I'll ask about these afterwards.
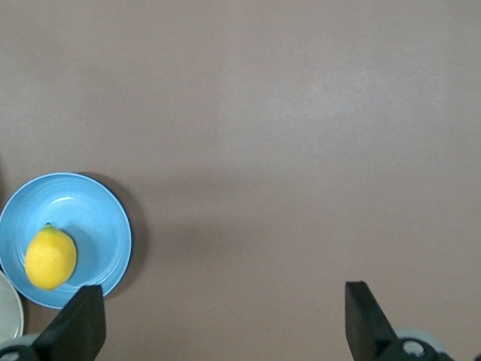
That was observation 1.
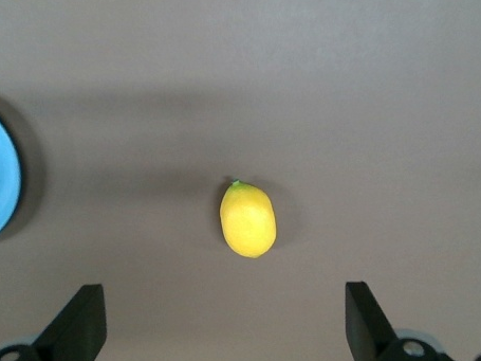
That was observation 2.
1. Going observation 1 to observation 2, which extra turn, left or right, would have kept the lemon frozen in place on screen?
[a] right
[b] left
a
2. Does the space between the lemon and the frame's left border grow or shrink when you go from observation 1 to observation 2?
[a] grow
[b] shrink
a
